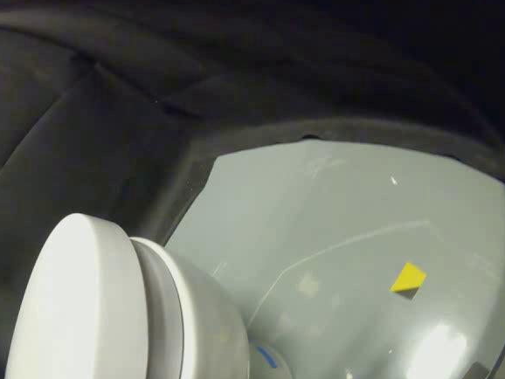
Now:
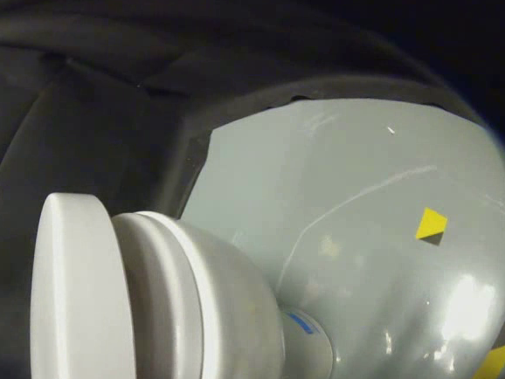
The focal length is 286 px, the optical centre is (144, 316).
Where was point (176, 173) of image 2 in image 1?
[172, 194]
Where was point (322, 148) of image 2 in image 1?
[320, 191]
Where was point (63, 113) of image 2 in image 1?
[79, 118]
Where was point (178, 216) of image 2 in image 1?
[166, 239]
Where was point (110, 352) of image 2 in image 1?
[102, 370]
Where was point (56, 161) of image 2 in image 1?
[61, 165]
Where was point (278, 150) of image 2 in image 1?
[277, 188]
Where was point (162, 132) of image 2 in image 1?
[169, 152]
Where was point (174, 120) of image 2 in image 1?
[183, 141]
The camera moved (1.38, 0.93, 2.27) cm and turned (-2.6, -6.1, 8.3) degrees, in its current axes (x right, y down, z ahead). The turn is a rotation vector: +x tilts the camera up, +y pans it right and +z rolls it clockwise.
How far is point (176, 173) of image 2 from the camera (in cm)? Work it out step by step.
Same point in image 1: (172, 194)
Lens distortion: too large to triangulate
Depth by eye ≈ 83.2 cm
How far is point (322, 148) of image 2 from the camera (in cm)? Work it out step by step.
Same point in image 1: (320, 191)
Lens distortion: too large to triangulate
Depth by eye ≈ 38.1 cm
